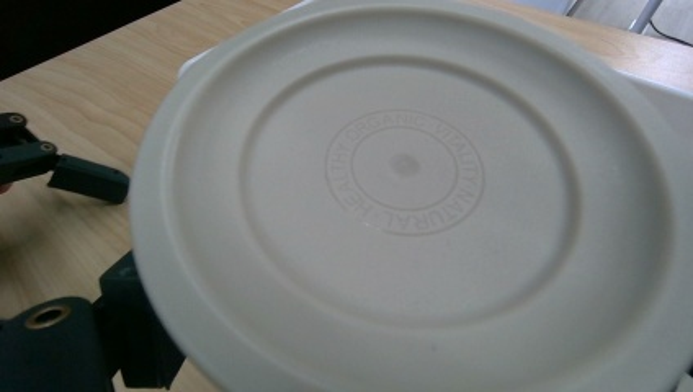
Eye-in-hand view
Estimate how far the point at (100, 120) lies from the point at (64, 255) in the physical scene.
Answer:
~132 millimeters
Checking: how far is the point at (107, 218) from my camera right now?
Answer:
~230 millimeters
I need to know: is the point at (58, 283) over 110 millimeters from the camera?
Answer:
Yes
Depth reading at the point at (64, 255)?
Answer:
~214 millimeters
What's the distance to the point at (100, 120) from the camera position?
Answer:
~294 millimeters
